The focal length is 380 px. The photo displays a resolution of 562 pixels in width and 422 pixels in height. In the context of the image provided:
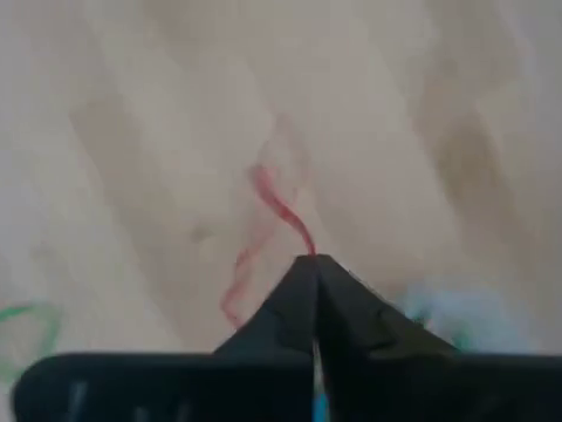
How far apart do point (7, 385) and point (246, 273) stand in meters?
0.20

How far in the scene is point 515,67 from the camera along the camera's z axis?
27.2 centimetres

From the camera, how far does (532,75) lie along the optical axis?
0.27 meters

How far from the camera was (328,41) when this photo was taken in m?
0.27

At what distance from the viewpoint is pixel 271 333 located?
0.06 metres

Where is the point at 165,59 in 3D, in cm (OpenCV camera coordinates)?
(-8.1, -10.6, 26.1)

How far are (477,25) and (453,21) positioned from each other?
1.7 centimetres

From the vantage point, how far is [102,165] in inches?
10.42

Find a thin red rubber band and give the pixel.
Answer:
(283, 206)

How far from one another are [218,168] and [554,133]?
0.807 feet

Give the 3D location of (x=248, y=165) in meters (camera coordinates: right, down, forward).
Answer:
(-0.023, -0.032, 0.269)

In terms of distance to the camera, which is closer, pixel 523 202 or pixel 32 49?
pixel 32 49

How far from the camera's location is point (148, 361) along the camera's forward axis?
0.03 m

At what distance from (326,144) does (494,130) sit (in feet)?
0.41

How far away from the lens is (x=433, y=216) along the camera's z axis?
0.912 feet

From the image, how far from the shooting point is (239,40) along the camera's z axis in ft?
0.86
